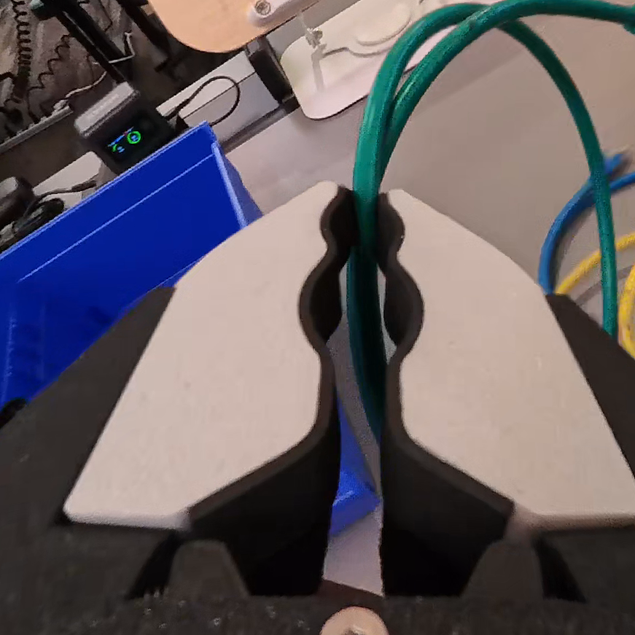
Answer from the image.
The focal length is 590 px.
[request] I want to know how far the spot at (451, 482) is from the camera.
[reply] Looks like 0.068 m.
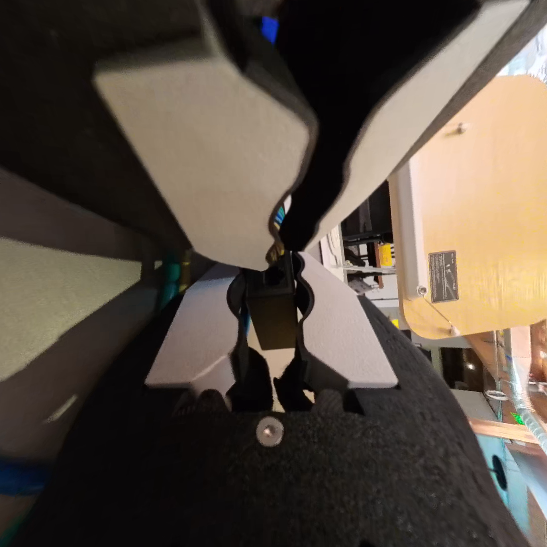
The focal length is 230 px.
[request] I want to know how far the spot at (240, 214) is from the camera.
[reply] Looks like 0.052 m.
